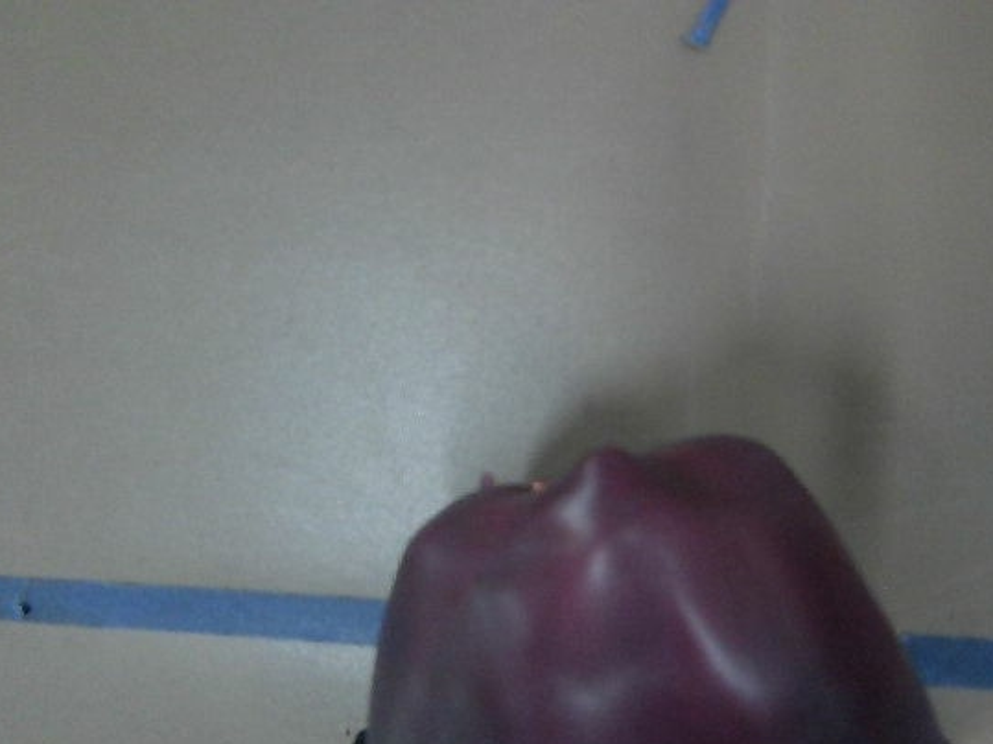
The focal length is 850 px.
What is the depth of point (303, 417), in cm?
15.3
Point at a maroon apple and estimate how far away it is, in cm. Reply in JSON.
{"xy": [643, 680], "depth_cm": 11.2}
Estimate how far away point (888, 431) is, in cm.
13.9
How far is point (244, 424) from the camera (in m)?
0.155
